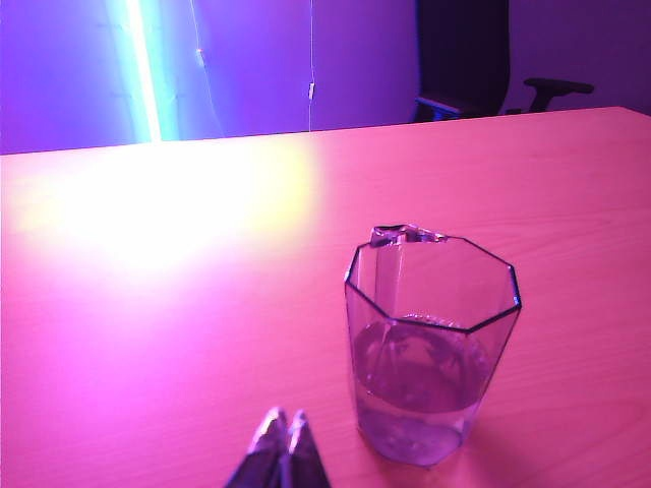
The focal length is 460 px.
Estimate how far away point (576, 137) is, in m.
0.733
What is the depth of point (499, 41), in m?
1.717
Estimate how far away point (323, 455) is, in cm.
24.8
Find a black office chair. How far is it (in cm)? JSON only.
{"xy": [462, 56], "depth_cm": 163.9}
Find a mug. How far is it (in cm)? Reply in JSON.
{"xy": [432, 345], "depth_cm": 18.8}
